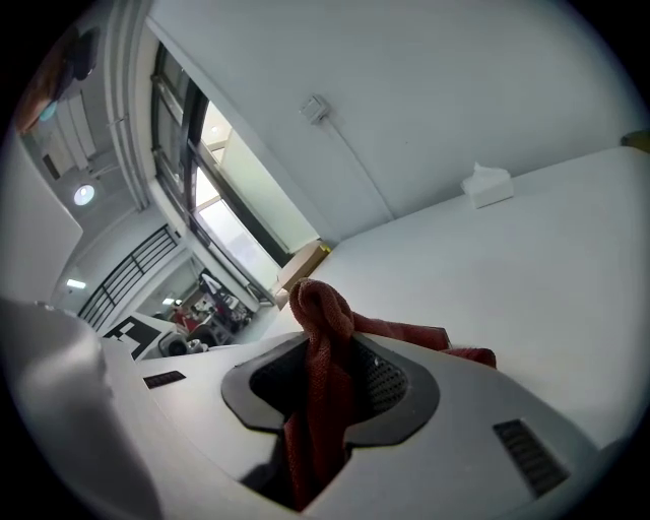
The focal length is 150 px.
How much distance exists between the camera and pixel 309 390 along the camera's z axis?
3.05 inches

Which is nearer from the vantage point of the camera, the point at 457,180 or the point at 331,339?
the point at 331,339

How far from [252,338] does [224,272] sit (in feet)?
5.499

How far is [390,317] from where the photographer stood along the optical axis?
22.5cm

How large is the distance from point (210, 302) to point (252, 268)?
4.677 feet

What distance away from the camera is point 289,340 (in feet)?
0.284

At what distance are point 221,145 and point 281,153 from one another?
155.7 cm

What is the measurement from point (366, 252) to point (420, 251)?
0.190 m

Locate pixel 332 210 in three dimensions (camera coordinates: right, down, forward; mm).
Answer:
(5, -212, 660)

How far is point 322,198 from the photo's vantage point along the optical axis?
2.109ft

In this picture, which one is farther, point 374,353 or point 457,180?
point 457,180

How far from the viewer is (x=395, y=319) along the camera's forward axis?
0.216 m

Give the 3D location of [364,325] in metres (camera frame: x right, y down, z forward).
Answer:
(0.025, 0.052, 0.113)

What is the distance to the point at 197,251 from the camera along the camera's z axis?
280.9 centimetres

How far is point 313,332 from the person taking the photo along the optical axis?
95 millimetres

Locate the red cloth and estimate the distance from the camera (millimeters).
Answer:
(322, 310), 101 millimeters

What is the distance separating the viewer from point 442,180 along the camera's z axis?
0.393 m

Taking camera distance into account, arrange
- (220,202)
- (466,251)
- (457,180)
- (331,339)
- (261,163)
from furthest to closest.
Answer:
(220,202), (261,163), (457,180), (466,251), (331,339)
